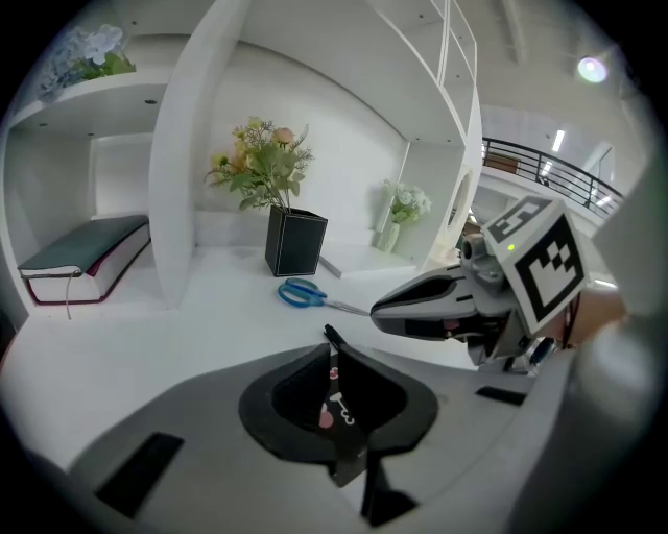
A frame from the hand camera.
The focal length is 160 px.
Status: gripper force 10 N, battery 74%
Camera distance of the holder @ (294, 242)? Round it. Approximately 27 cm.
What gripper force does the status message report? The reported gripper force is 10 N.
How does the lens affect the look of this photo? Wide fisheye distortion with dark corners
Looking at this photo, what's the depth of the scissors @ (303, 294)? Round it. Roughly 24 cm from the viewpoint.
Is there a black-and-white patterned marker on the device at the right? Yes, there is.
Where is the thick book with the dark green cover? It is lying in the white shelf compartment on the left, below the blue flowers.
